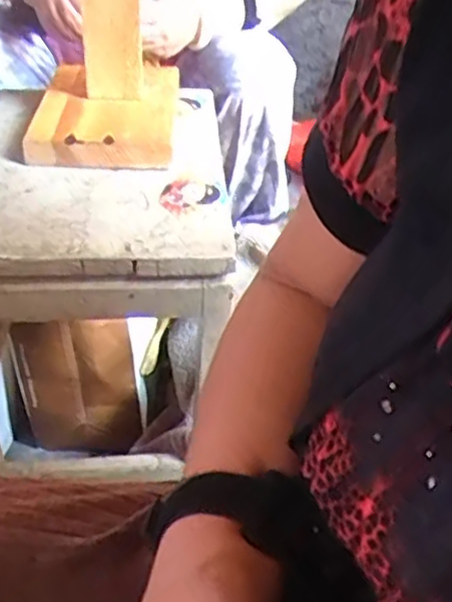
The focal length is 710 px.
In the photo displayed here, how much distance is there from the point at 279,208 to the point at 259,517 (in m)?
0.81

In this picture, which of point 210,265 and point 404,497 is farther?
point 210,265

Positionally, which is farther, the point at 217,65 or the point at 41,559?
the point at 217,65

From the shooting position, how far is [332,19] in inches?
72.46

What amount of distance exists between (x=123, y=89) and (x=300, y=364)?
0.51 metres

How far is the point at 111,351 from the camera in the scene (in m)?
0.86

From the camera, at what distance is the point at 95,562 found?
0.36 metres

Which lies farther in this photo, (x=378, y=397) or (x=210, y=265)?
(x=210, y=265)

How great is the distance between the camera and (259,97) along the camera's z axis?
3.099 feet

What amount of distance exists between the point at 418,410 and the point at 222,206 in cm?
43.9

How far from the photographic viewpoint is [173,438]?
0.81 meters

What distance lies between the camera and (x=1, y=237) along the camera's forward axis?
1.873ft

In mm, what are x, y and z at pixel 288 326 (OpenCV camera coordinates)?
(29, 12, 330)

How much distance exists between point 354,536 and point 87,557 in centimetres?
17.1

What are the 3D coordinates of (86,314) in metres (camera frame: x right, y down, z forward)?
(-0.118, 0.011, 0.597)

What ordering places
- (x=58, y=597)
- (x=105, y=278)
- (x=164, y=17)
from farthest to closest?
(x=164, y=17), (x=105, y=278), (x=58, y=597)

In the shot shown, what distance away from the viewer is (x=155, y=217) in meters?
0.61

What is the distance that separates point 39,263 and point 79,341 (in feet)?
0.93

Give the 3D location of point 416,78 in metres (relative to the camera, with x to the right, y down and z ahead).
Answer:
(0.062, -0.072, 0.230)

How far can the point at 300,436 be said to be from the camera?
0.27m

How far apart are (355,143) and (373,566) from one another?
0.16m

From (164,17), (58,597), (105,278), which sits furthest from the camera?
(164,17)

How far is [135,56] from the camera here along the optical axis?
736mm
